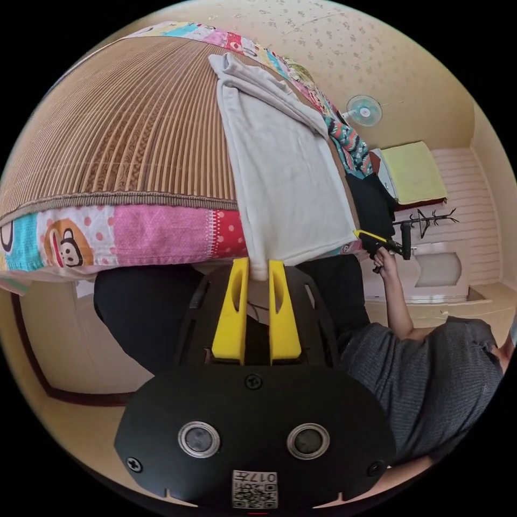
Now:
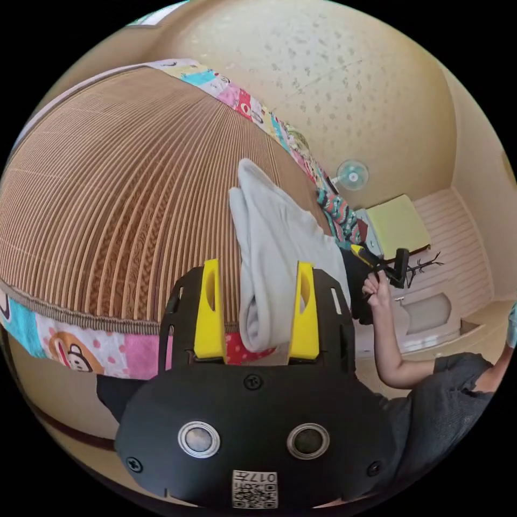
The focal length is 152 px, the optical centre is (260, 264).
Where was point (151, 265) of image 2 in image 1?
[145, 149]
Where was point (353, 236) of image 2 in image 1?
[364, 166]
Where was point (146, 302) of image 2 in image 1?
[137, 176]
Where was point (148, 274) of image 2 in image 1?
[142, 155]
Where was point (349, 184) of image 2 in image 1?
[361, 120]
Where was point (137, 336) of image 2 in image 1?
[127, 207]
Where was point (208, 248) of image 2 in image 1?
[200, 137]
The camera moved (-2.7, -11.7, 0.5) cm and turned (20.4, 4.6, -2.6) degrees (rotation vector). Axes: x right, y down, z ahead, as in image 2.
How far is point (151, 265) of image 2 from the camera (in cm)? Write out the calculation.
Same point in image 1: (145, 149)
Lens distortion: too large to triangulate
Estimated depth: about 17.5 cm
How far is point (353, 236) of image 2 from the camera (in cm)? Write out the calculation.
Same point in image 1: (364, 166)
Lens distortion: too large to triangulate
Estimated depth: about 101.1 cm
